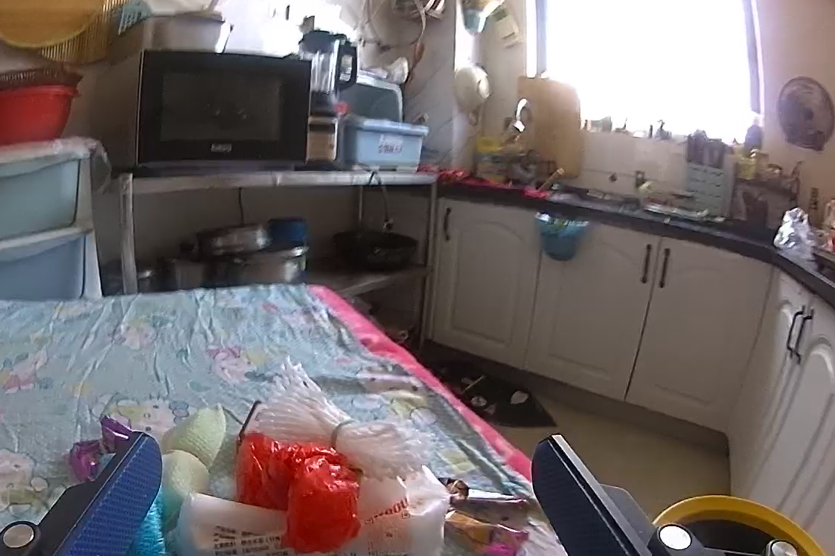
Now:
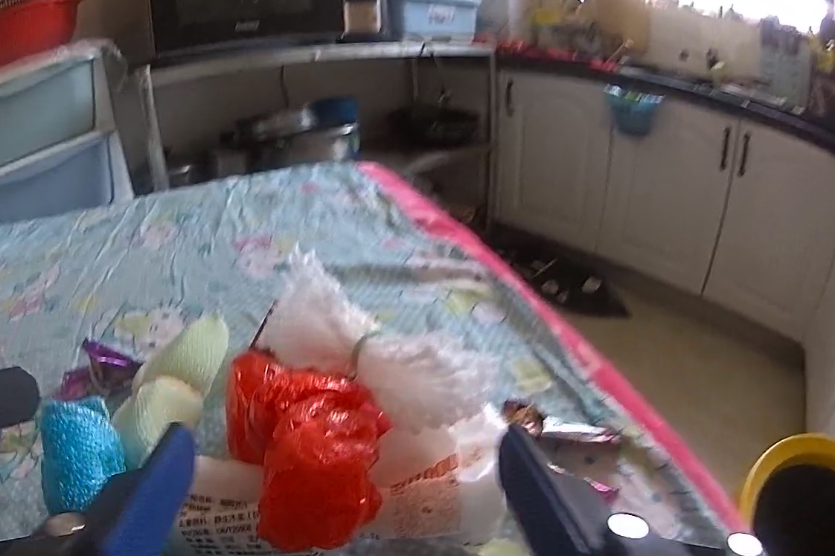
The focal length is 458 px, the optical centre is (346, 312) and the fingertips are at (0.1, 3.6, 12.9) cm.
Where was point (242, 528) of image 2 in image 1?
[262, 548]
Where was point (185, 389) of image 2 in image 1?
[197, 460]
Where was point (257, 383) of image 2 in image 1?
[270, 450]
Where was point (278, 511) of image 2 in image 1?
[301, 522]
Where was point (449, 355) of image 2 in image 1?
[403, 430]
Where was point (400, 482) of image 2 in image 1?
[370, 517]
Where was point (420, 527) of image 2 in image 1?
[384, 547]
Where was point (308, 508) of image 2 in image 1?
[321, 520]
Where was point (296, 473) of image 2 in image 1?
[314, 497]
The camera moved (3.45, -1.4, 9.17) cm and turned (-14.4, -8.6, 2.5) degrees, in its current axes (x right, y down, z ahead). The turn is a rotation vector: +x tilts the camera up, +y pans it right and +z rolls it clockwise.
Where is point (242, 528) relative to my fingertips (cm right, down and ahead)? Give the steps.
In image 1: (262, 548)
Lens distortion: too large to triangulate
Depth: about 16.0 cm
Right of the camera: about -4.0 cm
Down from the camera: about 8.3 cm
Offset = (right, down, depth) - fingertips = (-4.0, 8.3, 16.0) - (0.1, 3.6, 12.9) = (-4.1, 4.7, 3.1) cm
Between the fingers? no
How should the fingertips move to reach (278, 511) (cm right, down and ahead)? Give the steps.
In image 1: (301, 522)
Lens distortion: too large to triangulate
Depth: about 13.3 cm
Right of the camera: about -2.1 cm
Down from the camera: about 6.2 cm
Offset = (right, down, depth) - fingertips = (-2.1, 6.2, 13.3) - (0.1, 3.6, 12.9) = (-2.2, 2.6, 0.4) cm
Between the fingers? no
